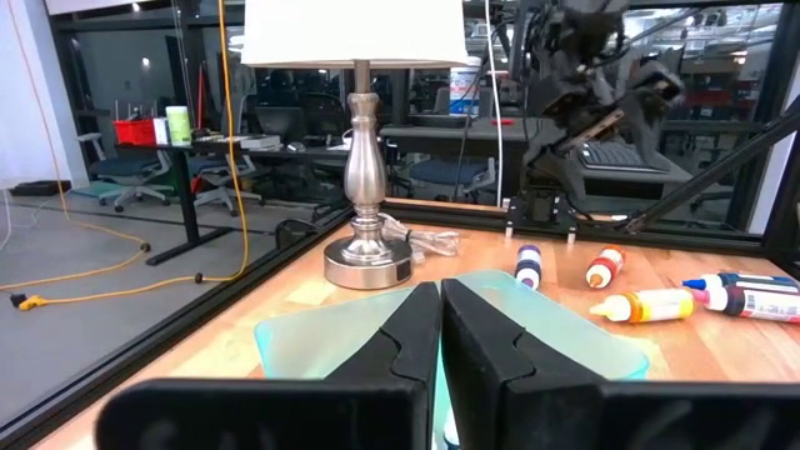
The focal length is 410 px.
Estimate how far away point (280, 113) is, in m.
2.246
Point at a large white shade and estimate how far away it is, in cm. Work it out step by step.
Location: (304, 33)
Endpoints: (245, 34), (463, 34)
Span in pixels = 463 - 245 = 218 px
Actual span: about 26.2 cm
Distance from the camera = focal length * actual span / span in pixels = 410 * 26.2 / 218 = 49.3 cm
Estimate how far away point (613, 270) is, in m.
0.523
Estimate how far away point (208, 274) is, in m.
2.109
